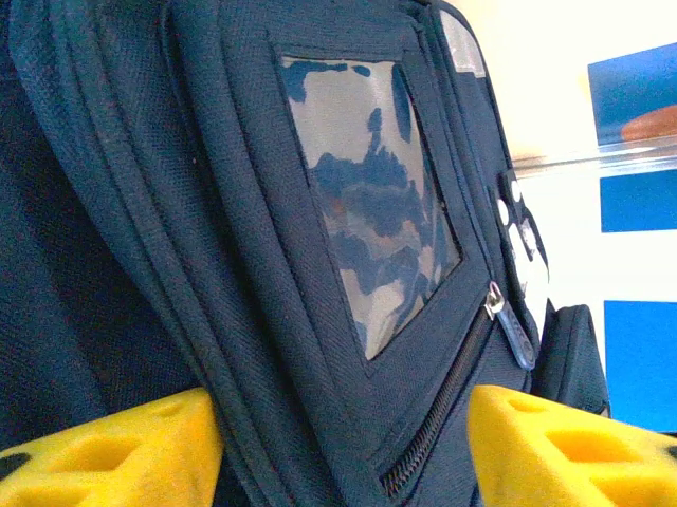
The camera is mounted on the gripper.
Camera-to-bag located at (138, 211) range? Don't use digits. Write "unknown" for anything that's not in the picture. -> Eight centimetres
